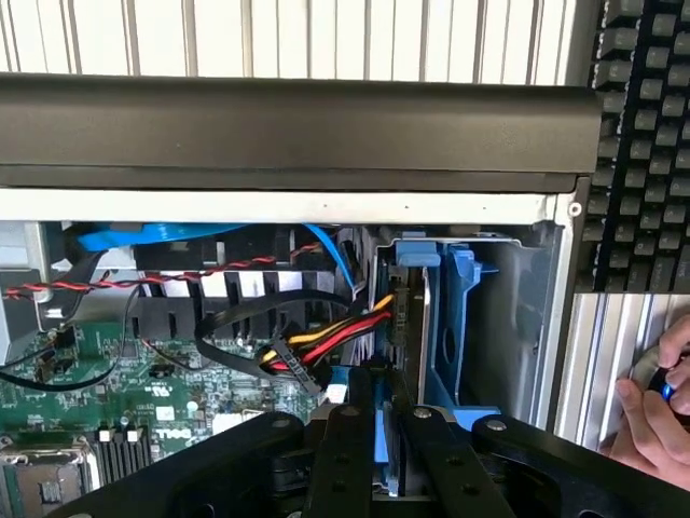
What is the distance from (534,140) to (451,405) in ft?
0.384

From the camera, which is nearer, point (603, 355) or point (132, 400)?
point (132, 400)

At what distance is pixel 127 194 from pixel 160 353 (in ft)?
0.625

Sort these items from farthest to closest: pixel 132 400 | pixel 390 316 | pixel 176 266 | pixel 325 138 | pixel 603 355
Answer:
pixel 603 355 > pixel 132 400 > pixel 176 266 > pixel 390 316 > pixel 325 138

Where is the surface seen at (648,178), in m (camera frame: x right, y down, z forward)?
(0.213, -0.060, 0.294)

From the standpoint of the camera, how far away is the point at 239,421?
329mm

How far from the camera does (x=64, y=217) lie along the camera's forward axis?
146mm

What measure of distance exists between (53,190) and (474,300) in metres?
0.205

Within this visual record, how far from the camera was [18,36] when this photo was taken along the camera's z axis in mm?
285

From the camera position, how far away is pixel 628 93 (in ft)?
0.921

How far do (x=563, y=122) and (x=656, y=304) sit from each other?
11.46 inches

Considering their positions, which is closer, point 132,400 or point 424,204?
point 424,204

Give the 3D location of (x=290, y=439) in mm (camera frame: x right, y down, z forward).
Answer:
(-12, 40, 96)

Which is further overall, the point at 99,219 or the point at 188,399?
the point at 188,399

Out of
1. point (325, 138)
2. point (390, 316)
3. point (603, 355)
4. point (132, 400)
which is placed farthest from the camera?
point (603, 355)

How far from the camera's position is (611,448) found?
1.251 feet

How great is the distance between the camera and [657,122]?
28.5cm

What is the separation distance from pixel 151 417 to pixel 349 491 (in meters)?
0.313

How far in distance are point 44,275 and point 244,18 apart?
22.6 centimetres

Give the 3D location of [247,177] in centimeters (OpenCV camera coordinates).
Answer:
(-3.3, -2.9, 14.5)

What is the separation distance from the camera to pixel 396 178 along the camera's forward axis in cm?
14.7

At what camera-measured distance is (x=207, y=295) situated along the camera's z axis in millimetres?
232

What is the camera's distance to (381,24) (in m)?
0.298
